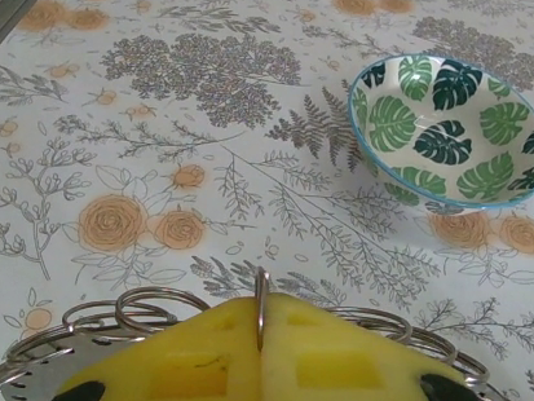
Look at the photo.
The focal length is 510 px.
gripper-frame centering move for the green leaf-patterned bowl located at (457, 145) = Right 13.8 centimetres, down 8.5 centimetres.
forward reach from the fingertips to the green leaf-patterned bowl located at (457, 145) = 24.1 centimetres.
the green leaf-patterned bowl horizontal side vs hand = Right.
